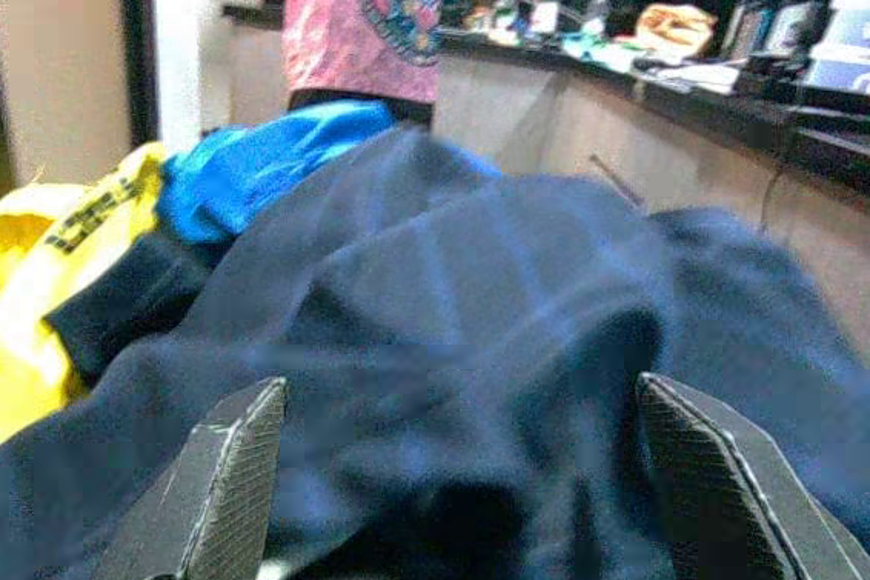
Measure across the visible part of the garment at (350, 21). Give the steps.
True span ≈ 33.1 cm
Endpoints: (284, 18), (436, 27)
Span in the image = sqrt((436 - 284)^2 + (27 - 18)^2) = 152 px
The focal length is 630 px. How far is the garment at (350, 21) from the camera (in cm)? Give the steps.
Depth = focal length * true span / span in the image = 630 * 33.1 / 152 = 137.2 cm
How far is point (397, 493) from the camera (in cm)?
12.1
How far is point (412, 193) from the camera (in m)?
0.19
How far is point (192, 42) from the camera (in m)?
1.14
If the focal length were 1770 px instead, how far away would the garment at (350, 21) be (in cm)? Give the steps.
Depth = focal length * true span / span in the image = 1770 * 33.1 / 152 = 385.4 cm
